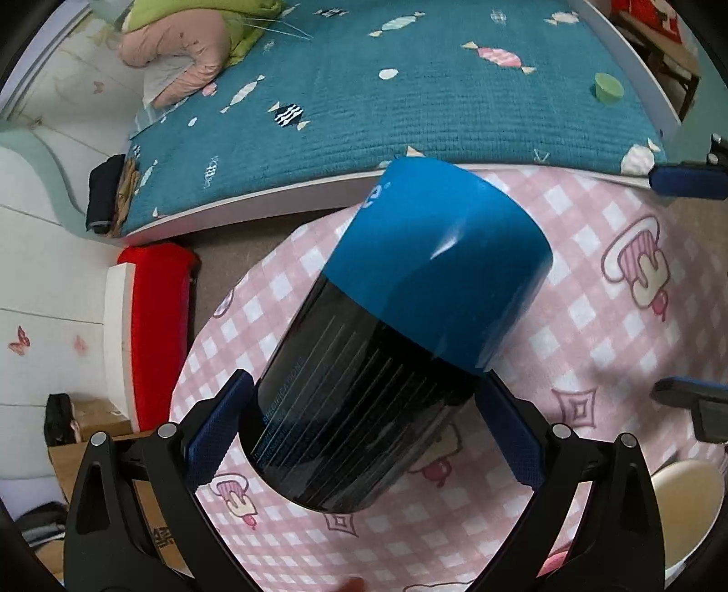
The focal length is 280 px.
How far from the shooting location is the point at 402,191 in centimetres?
6.8

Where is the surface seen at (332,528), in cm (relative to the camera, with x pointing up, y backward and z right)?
(-14.4, -12.5, -2.0)

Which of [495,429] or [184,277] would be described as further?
[184,277]

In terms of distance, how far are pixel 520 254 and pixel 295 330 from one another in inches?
2.59

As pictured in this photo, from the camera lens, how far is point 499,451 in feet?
0.342

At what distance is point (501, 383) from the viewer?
9.3 cm

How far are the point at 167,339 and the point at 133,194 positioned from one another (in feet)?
1.993

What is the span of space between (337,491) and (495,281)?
0.078 metres

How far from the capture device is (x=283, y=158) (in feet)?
1.713

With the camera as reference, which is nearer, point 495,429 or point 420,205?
point 420,205

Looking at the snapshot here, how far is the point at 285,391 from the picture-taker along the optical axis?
0.250ft

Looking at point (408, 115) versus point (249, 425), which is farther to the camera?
point (408, 115)

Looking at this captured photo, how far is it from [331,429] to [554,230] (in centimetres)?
12.4

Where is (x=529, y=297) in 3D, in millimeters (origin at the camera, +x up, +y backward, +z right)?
(-1, -71, 48)

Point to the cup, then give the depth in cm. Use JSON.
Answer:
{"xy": [401, 337], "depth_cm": 6.6}

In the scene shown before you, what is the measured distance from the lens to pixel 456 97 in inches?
16.14

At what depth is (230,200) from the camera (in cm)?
59.3

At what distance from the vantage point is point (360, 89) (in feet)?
1.585

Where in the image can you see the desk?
[605, 318]
